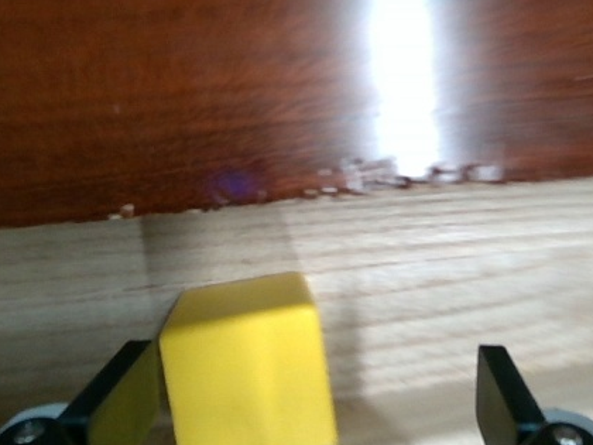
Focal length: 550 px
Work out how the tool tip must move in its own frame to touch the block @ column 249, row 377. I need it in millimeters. left: 24mm, down: 11mm and forward: 8mm
